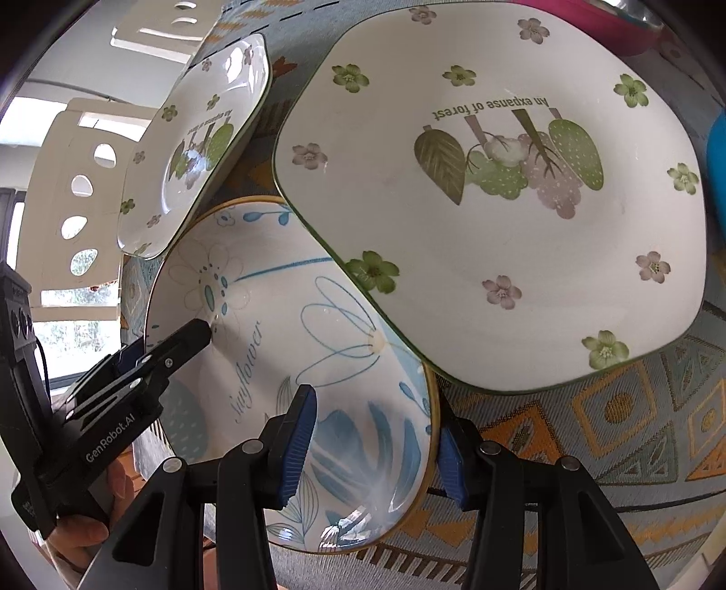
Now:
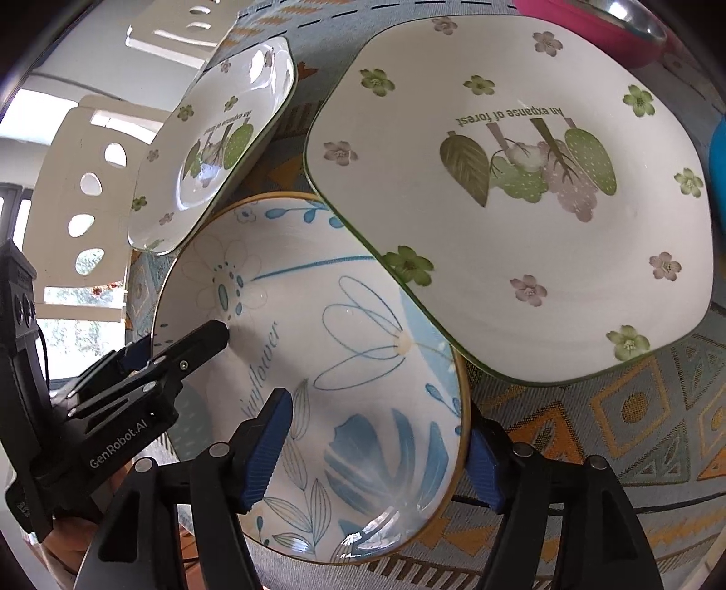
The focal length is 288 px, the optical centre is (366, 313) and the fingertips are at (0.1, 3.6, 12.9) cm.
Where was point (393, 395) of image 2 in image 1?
[370, 392]
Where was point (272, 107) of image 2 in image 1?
[250, 106]
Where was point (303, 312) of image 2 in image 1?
[283, 311]
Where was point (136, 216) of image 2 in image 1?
[125, 219]
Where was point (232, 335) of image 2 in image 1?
[217, 334]
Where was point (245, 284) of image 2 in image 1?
[229, 285]
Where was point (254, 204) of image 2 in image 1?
[231, 208]
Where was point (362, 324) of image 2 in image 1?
[338, 323]
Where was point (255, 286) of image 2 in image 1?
[238, 286]
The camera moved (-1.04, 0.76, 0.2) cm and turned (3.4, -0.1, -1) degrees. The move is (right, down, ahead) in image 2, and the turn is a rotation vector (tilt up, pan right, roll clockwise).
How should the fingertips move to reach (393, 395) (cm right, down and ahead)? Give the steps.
Match in image 1: (370, 392)
Lens distortion: small
With the camera's turn undone = (370, 392) rotated by (-3.4, 0.1, 1) degrees = (369, 411)
Disparity in x = 369 - 393 = -24 px
Pixels from centre = 369 - 366 = 3 px
Depth = (focal length × move right - pixels from centre × move ahead) / disparity = (288 × (-1.04) - 3 × 0.2) / (-24) = (-299.52 - 0.6) / (-24) = -300.12 / (-24) = 12.5 cm
Right of the camera = (x - centre x) × depth / focal length = (393 - 366) × 12.5 / 288 = 1.2 cm
Down from the camera = (y - centre y) × depth / focal length = (395 - 313) × 12.5 / 288 = 3.6 cm
Offset = (right, down, depth) - fingertips = (1.2, 3.6, 12.5) - (0.1, 3.6, 12.9) = (1.1, 0.0, -0.4) cm
Between the fingers? yes
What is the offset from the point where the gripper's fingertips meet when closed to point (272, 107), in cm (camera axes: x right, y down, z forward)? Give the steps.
Match in image 1: (250, 106)
Lens distortion: too large to triangulate
Depth ≈ 13.2 cm
Right of the camera ≈ -5.7 cm
Down from the camera ≈ -12.5 cm
Offset = (right, down, depth) - fingertips = (-5.7, -12.5, 13.2) - (0.1, 3.6, 12.9) = (-5.8, -16.1, 0.3) cm
Between the fingers? no
